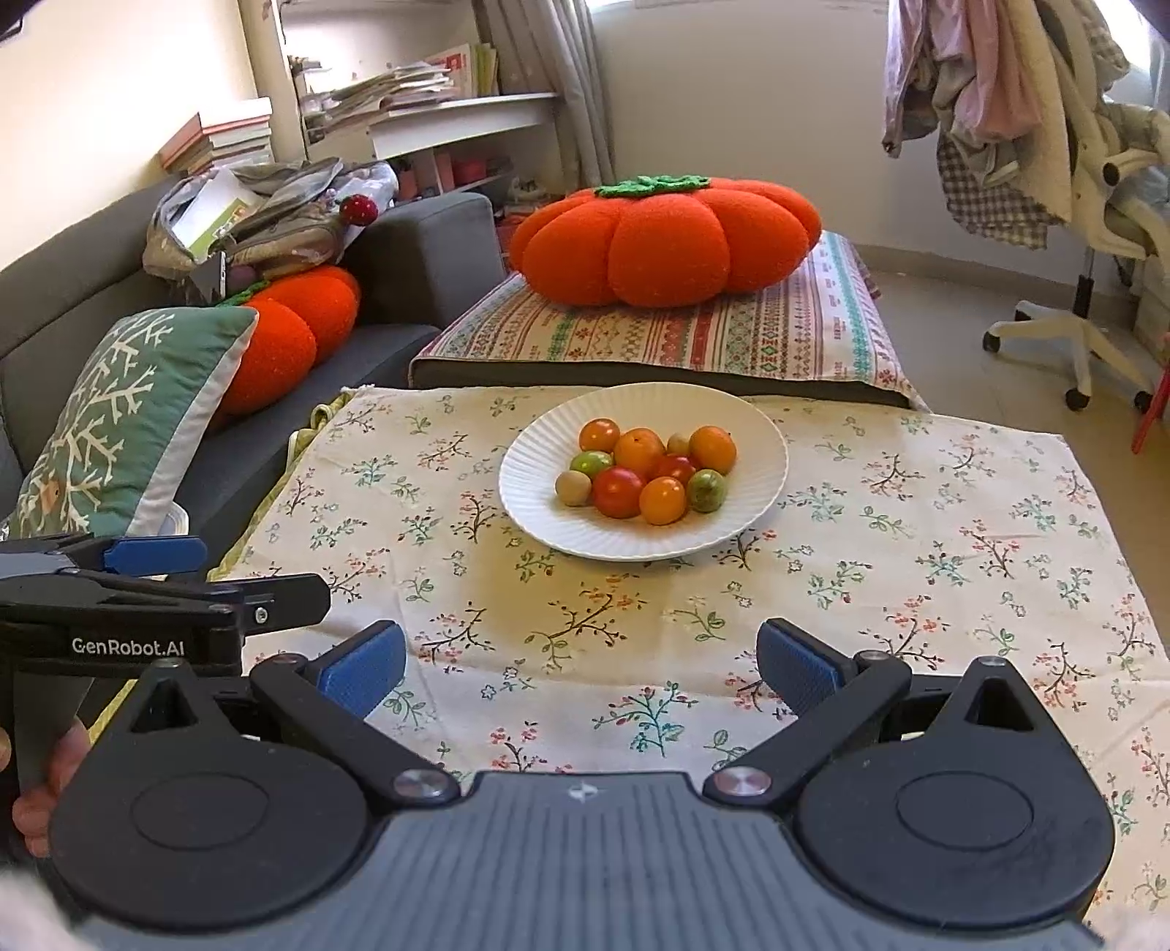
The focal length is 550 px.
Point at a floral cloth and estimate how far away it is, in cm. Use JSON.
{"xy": [940, 543], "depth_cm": 33.3}
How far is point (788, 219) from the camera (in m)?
0.48
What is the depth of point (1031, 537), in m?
0.31
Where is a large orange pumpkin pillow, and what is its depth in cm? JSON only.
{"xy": [643, 242], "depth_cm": 48.0}
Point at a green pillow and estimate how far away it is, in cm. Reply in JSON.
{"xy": [148, 391], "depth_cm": 39.3}
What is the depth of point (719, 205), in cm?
48.3
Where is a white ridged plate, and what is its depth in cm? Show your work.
Location: (542, 450)
Edge pixels: (499, 471), (787, 471)
Apparent span = 787 - 499 = 288 px
Real span ≈ 21.0 cm
Depth = focal length × real span / apparent span = 550 × 21.0 / 288 = 40.1 cm
